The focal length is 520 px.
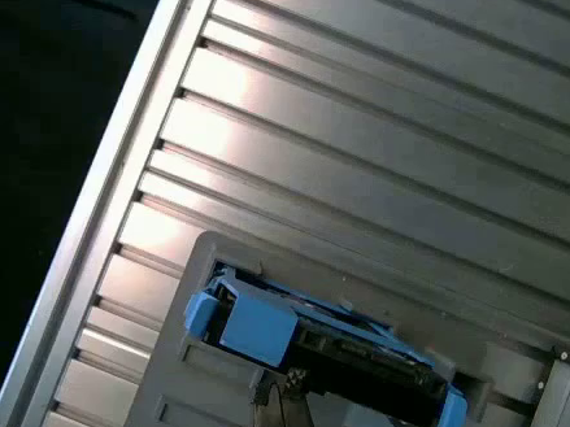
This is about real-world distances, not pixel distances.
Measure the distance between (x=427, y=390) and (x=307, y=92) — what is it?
223 millimetres

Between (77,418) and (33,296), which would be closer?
(77,418)

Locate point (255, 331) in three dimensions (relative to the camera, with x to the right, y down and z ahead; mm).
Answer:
(-12, 46, 203)

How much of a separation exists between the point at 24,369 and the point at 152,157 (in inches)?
6.82

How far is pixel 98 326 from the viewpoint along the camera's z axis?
0.354m

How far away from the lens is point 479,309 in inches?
14.65

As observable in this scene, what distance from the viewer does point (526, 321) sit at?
0.377m

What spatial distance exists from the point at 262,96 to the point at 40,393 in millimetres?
260

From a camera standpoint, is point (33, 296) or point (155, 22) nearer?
point (155, 22)

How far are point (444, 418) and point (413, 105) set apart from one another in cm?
23.1

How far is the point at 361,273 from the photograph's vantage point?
365 mm

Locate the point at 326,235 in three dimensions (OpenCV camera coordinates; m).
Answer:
(0.029, 0.015, 0.366)

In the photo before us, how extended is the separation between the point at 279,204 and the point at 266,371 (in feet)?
0.373

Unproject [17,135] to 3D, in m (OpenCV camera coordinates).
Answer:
(-0.602, -0.175, 1.109)

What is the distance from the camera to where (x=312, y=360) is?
20.8cm

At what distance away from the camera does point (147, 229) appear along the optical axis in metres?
0.357

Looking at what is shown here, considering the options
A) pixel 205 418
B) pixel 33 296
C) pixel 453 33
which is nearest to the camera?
pixel 205 418

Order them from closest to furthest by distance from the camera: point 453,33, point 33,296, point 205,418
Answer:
point 205,418
point 453,33
point 33,296

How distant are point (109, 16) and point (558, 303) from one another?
1081mm

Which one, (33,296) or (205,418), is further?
(33,296)

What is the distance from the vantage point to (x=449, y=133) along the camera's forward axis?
374 millimetres

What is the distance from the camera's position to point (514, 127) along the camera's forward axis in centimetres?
37.8

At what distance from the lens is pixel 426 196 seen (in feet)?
1.223
